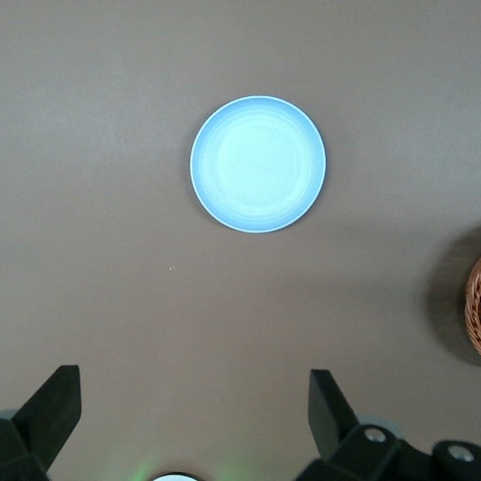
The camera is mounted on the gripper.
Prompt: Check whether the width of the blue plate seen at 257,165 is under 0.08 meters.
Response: No.

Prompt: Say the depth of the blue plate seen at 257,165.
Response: 58.9 centimeters.

